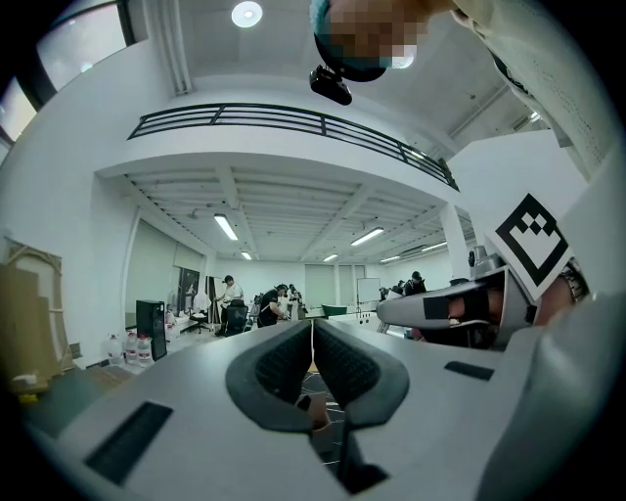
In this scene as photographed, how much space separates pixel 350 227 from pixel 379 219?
652 mm

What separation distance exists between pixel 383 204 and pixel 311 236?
6.658ft

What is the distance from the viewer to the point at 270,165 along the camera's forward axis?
55.93 inches

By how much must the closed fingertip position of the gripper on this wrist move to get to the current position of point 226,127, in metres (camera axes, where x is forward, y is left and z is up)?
(1.125, 0.981, 1.433)

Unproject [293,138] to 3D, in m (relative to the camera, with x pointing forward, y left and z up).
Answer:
(1.400, 0.212, 1.236)

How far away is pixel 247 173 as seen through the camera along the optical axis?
1.788m

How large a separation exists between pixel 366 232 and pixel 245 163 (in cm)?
296.7

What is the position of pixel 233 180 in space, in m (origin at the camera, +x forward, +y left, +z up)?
(1.703, 1.048, 0.918)

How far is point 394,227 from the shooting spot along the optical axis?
317.8 centimetres

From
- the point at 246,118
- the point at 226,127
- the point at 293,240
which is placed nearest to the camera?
the point at 226,127

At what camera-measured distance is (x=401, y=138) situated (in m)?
2.505

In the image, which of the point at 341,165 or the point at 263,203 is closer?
the point at 341,165

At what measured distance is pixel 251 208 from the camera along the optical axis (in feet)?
8.673

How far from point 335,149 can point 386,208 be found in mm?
1519

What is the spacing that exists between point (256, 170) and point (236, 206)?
38.30 inches

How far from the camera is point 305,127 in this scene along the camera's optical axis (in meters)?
1.729

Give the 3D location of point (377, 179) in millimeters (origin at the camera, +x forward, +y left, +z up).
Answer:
(1635, -785, 871)

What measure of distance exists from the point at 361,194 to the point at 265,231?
249.9 centimetres

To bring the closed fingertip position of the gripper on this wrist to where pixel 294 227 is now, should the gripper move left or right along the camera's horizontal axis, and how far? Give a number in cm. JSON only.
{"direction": "left", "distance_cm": 43.4}

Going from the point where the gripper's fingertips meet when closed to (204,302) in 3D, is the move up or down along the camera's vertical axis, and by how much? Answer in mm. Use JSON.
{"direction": "down", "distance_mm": 1677}

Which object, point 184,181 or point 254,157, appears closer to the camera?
point 254,157

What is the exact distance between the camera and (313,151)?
4.645 ft

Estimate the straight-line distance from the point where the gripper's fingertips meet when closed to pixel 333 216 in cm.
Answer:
290.5

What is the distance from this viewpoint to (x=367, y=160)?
1.596 metres

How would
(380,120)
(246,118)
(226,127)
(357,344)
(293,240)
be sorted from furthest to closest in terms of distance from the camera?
1. (293,240)
2. (380,120)
3. (246,118)
4. (226,127)
5. (357,344)

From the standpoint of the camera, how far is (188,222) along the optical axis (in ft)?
10.024

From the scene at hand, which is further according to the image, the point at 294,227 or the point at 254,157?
the point at 294,227
